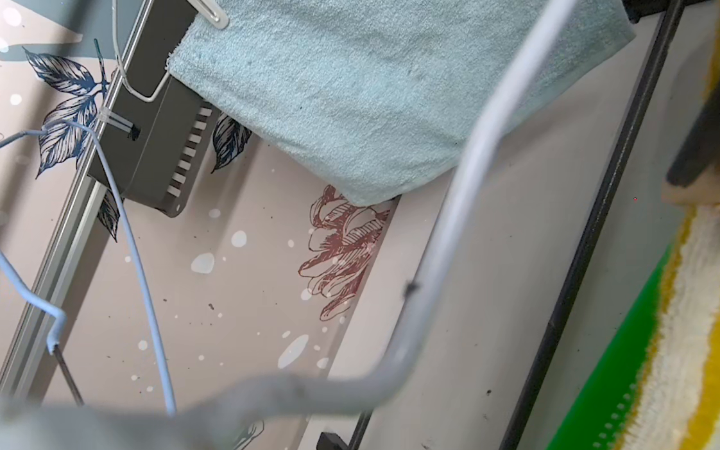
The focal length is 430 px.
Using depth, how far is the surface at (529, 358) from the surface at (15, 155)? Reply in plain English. Close to 599 millimeters.
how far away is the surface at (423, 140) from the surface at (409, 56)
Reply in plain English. That's roughly 82 millimeters.
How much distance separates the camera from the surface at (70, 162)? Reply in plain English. I'd estimate 486 millimeters.
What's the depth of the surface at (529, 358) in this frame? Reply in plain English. 452 millimeters or so.
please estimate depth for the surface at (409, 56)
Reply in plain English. 426 millimeters, roughly.
